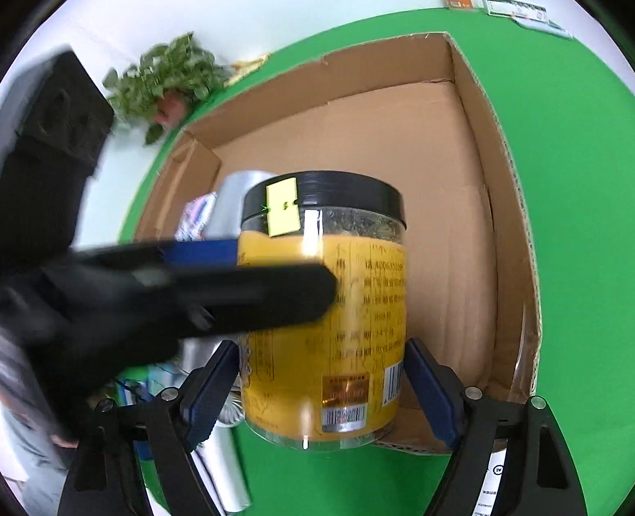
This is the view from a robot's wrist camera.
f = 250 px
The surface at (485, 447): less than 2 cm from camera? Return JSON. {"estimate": false}
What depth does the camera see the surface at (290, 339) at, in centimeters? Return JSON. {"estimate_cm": 8}
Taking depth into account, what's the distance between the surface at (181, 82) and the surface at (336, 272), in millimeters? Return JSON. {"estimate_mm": 856}
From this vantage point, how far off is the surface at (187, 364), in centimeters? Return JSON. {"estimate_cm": 21}
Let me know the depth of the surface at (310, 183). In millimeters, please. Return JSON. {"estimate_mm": 81}
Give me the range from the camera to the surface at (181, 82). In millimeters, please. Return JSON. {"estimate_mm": 558}
